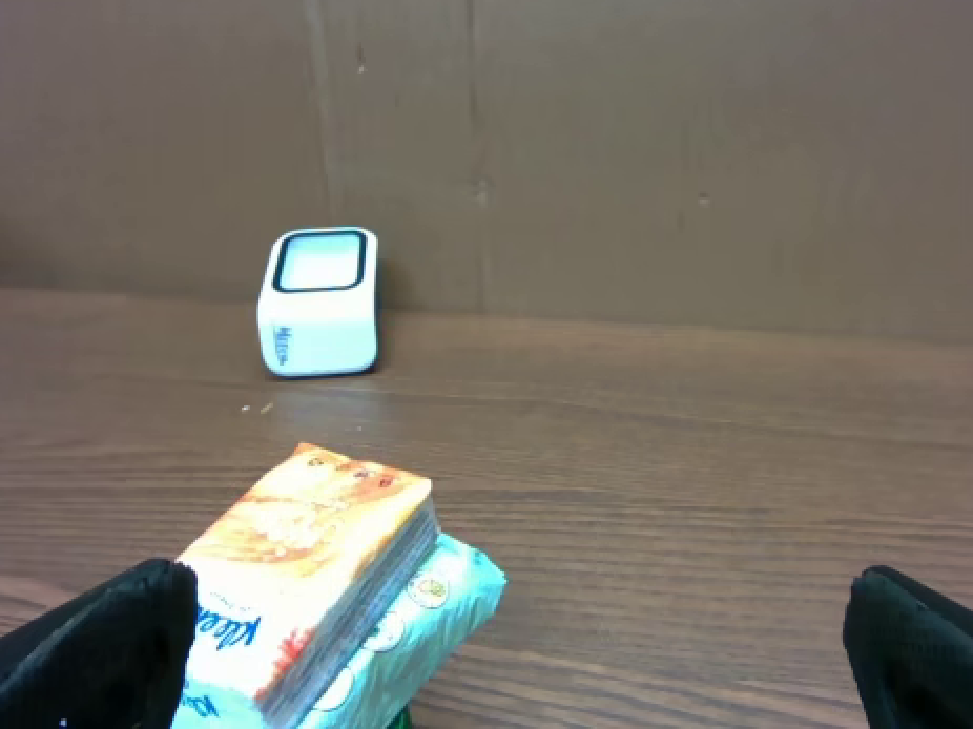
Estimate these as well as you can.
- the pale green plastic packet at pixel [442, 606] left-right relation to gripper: Left.
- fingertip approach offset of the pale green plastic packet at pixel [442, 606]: 0.08 metres.
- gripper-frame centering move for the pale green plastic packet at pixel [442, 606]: Left: 0.02 metres, down: 0.08 metres.
